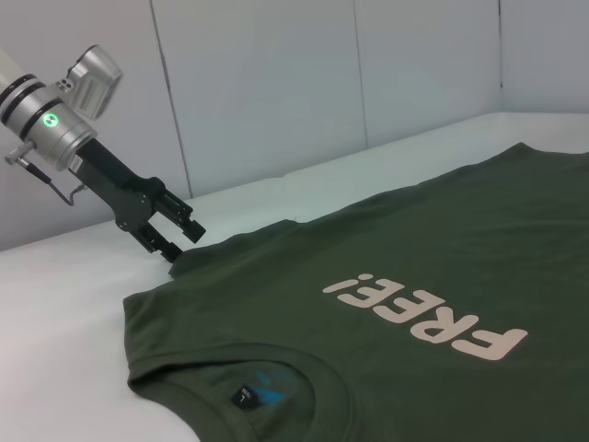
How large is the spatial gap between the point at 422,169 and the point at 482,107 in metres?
0.49

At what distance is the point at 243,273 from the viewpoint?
554 millimetres

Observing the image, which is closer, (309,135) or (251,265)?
(251,265)

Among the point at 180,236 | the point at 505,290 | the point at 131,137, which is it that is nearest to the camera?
the point at 505,290

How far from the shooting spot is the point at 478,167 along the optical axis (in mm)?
830

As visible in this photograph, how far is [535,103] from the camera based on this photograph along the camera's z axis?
48.35 inches

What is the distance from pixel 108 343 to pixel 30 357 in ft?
0.21

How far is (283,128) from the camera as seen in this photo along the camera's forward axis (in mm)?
1023

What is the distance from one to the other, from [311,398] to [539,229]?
1.097ft

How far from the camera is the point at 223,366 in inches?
15.43

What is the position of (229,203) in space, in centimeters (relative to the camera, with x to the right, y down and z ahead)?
(-10.8, -2.9, 85.6)

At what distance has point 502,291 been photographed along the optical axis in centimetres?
44.5

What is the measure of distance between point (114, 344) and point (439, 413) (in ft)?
0.91

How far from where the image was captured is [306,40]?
1013 mm

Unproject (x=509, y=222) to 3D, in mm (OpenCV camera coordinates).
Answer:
(222, -1, 594)

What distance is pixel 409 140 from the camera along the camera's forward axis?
3.744 feet

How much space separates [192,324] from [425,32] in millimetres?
907

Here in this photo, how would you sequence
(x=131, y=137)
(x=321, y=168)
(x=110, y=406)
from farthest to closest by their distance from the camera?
(x=321, y=168) → (x=131, y=137) → (x=110, y=406)

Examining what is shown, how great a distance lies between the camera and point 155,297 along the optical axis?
515 millimetres

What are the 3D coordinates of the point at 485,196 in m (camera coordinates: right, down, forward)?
(0.230, -0.033, 0.693)

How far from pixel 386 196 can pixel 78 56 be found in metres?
0.49

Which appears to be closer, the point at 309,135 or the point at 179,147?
the point at 179,147
